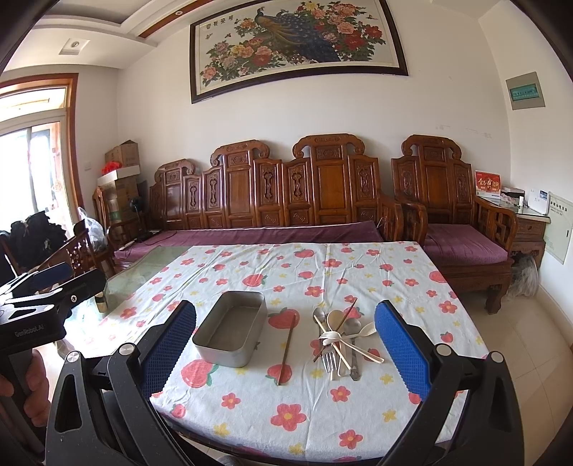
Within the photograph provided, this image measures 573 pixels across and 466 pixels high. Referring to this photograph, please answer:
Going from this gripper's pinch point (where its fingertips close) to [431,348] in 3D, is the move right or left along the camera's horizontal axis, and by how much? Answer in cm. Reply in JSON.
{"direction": "right", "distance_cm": 5.9}

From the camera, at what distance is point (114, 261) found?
153.6 centimetres

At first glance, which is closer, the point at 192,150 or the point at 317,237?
the point at 317,237

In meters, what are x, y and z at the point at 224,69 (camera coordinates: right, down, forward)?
(-0.512, -1.448, 1.387)

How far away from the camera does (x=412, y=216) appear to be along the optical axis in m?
1.035

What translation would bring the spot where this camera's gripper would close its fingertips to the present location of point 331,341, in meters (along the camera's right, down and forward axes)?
(0.091, 0.162, 0.272)

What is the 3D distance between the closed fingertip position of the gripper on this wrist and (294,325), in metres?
0.408

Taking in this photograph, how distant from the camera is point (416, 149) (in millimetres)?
1298

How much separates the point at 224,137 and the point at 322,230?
3.651ft

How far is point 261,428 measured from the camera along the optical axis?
0.857 feet

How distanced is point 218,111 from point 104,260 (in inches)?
66.37

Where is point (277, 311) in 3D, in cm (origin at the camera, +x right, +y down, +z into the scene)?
(-2.2, 18.3, 56.0)

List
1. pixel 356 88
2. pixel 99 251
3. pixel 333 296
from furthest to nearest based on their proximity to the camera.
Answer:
pixel 99 251 → pixel 356 88 → pixel 333 296

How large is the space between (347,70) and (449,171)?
1.063m

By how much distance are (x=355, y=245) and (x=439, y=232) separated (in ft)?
2.307

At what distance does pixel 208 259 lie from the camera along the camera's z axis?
3.006ft

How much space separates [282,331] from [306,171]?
4.186ft

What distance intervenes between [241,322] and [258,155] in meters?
1.377

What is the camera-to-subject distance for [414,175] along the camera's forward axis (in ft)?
4.374

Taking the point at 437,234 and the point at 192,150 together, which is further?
the point at 192,150

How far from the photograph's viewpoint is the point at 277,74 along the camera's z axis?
1.339 metres

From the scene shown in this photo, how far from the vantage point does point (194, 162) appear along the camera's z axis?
70.01 inches

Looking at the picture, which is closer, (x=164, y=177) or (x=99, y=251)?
(x=99, y=251)

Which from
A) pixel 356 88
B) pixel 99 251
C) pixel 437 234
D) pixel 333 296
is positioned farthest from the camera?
pixel 99 251

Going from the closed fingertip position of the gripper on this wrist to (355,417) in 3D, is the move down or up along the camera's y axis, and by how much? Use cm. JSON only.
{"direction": "down", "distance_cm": 24.9}

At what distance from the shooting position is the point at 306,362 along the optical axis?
1.294 feet

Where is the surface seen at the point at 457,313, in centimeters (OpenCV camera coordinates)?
(44.4, 18.5, 42.0)
